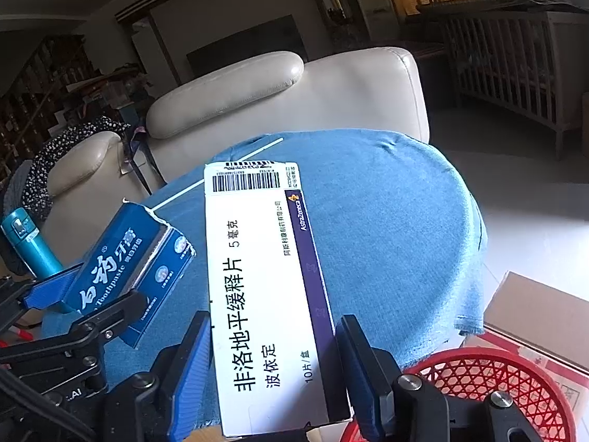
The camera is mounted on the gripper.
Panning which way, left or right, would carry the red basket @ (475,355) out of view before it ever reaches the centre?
Left.
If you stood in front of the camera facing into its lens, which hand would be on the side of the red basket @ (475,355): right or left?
Left.
